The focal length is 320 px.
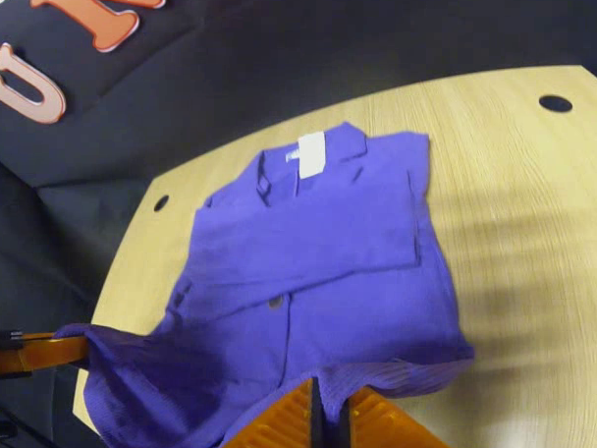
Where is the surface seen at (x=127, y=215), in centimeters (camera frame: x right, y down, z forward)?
(-56.4, -4.4, 93.2)

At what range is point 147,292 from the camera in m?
0.525

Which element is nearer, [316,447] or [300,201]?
[316,447]

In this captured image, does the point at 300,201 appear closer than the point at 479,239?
No

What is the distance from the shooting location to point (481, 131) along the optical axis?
37.0 centimetres

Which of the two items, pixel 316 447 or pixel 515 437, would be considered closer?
pixel 316 447

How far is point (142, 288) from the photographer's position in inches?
21.39

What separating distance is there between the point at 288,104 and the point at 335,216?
1.104 feet

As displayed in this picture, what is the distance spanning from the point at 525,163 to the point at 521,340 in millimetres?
239

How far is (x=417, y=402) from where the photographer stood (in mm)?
214

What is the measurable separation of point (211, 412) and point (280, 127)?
23.17 inches

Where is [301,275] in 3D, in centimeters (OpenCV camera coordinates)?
(0.3, 6.1, 32.8)

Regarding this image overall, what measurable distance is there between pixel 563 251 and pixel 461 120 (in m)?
0.270

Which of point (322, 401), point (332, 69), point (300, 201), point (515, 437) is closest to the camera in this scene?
point (322, 401)

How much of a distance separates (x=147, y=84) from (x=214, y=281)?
44.5 centimetres

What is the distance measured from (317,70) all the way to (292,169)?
20.6 cm

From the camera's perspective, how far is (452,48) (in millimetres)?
393

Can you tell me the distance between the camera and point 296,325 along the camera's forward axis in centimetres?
31.1

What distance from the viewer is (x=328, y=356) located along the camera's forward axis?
273 mm

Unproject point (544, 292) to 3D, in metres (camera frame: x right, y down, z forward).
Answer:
(0.221, 0.063, 0.214)

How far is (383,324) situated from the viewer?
0.884 feet

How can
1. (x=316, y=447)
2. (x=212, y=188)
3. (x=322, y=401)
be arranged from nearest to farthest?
(x=316, y=447)
(x=322, y=401)
(x=212, y=188)

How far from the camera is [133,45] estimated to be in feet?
1.315
